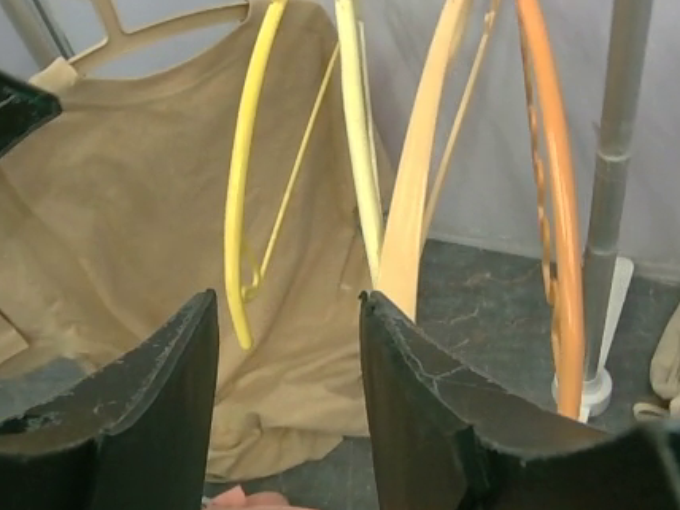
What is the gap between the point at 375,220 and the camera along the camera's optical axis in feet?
1.110

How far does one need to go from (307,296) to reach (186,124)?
272mm

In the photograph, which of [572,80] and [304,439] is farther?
[304,439]

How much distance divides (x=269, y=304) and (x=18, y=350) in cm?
26.7

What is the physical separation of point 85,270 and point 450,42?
38.8cm

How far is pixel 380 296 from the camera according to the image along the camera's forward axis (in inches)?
5.54

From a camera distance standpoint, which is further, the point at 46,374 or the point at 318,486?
the point at 46,374

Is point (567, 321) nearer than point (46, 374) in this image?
Yes

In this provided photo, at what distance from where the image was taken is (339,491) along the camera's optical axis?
2.191ft

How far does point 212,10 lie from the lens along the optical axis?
53.0 cm

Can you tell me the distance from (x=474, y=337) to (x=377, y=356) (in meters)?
0.675

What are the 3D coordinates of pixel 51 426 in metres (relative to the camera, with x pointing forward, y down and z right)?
(0.071, 0.020, -0.034)

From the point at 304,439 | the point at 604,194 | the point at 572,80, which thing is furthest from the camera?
the point at 304,439

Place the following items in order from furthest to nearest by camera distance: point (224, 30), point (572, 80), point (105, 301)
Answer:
point (572, 80), point (105, 301), point (224, 30)

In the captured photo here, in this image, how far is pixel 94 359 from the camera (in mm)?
605

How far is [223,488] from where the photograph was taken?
0.686 metres

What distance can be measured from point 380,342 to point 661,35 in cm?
58.7

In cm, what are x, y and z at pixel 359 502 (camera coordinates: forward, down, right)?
(65.8, 26.0, 2.0)

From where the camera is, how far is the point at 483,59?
65.3 cm

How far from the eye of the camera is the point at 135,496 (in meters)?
0.066

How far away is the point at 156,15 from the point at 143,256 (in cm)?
38.1

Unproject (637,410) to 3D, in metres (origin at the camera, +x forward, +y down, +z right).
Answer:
(0.668, 0.162, 0.309)

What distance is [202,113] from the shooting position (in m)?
0.562
